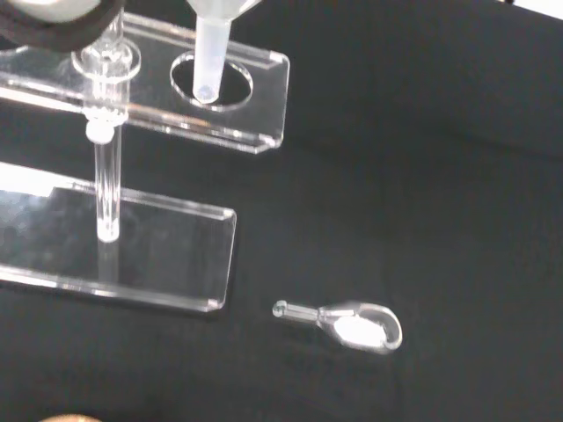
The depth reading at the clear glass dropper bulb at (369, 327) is 43.6 centimeters.
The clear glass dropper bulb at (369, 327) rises 2.1 centimeters from the table.
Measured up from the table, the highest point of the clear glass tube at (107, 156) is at 11.3 centimeters.
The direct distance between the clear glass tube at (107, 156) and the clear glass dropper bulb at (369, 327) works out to 24.1 centimeters.
